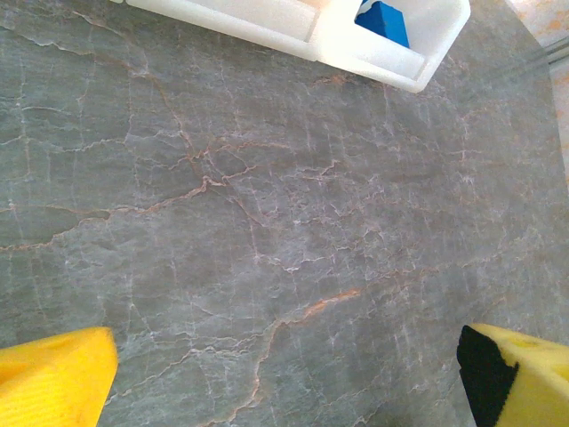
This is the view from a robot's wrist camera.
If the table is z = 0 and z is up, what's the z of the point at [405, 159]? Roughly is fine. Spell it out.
Zero inches.
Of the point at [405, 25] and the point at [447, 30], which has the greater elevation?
The point at [447, 30].
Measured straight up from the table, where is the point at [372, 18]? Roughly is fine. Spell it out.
One inch.
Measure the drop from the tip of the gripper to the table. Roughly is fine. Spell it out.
Four inches.
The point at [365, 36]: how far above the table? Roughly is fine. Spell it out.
Two inches.
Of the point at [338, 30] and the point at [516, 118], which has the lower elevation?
The point at [516, 118].
